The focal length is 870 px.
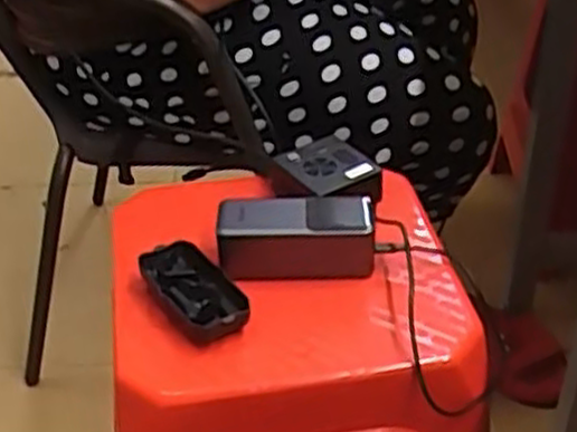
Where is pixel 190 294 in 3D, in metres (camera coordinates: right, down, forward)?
(-0.078, 0.063, 0.694)

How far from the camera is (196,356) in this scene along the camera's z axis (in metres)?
0.668

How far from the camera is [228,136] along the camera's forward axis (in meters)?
1.104

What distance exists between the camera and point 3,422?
125.5 centimetres

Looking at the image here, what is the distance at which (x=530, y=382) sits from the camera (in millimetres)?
1234

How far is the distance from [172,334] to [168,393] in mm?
65

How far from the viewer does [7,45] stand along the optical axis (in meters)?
1.079

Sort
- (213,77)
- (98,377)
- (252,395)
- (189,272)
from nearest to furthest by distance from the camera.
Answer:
(252,395)
(189,272)
(213,77)
(98,377)

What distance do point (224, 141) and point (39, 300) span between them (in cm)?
41.6

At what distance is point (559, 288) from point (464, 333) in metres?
0.764

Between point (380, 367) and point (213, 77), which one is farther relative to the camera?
point (213, 77)

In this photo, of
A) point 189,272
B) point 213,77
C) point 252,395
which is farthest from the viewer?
point 213,77

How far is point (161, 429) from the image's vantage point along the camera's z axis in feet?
2.140

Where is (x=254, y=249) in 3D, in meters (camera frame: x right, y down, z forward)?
(-0.028, 0.028, 0.721)

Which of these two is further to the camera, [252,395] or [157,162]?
[157,162]

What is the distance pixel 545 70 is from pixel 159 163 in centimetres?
53.0

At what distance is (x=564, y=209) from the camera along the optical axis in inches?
51.68

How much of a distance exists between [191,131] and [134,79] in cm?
9.0

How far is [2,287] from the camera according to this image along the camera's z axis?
4.594 ft

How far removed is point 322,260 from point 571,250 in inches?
29.33

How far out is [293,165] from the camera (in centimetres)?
80.8

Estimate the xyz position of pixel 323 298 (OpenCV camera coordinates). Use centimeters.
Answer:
(2.9, 7.0, 72.6)

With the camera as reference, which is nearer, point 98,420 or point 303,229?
point 303,229
